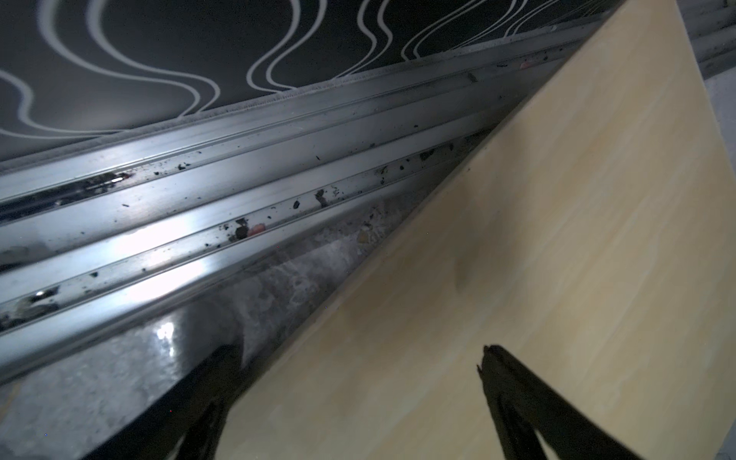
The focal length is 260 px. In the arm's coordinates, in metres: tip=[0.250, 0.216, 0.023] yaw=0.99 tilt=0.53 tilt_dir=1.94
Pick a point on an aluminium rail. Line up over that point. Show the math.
Aluminium rail: at (198, 191)
Where the gripper would land: (351, 341)
Gap right in the picture ≈ -0.064 m
Gap up in the picture ≈ 0.061 m
Picture right, in the arm's axes = (cos(yaw), sin(yaw)) = (cos(0.99), sin(0.99)) = (0.549, 0.836)
Picture up, in the arm's axes = (-sin(yaw), cos(yaw)) = (-0.836, 0.549)
Move = gap right * picture right + gap up * picture up = -0.064 * (0.549, 0.836) + 0.061 * (-0.836, 0.549) = (-0.086, -0.020) m
Goal = tip + move = (0.250, 0.216) + (-0.086, -0.020) = (0.164, 0.196) m
Distance to move = sqrt((-0.086)^2 + (-0.020)^2) = 0.088 m
Lined up already (within 0.02 m)? 0.088 >= 0.02, so no
